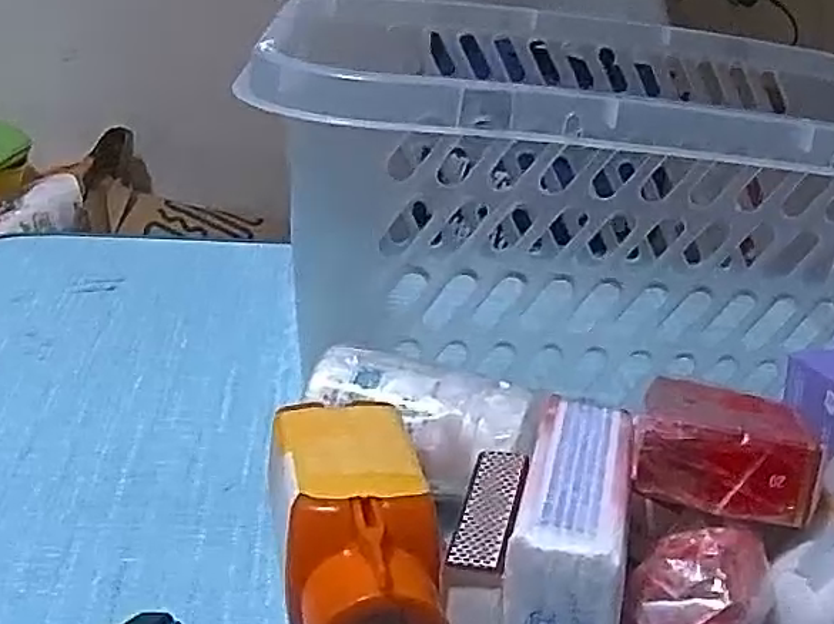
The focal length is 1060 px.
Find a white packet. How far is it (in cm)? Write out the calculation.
Pixel: (569, 562)
Edge pixels: (507, 551), (626, 567)
Size in the image = √((626 - 507)² + (567 - 551)²) = 120 px
True size ≈ 2.7 cm
Distance = focal length · true size / size in the image = 1060 · 2.7 / 120 = 23.9 cm
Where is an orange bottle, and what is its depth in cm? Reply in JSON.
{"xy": [359, 562], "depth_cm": 24.2}
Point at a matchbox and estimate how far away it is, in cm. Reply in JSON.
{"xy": [484, 547], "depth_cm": 25.7}
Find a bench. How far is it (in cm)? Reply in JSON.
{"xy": [39, 440], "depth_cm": 33.4}
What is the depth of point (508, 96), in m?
0.30
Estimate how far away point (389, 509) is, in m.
0.25
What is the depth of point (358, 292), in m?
0.34
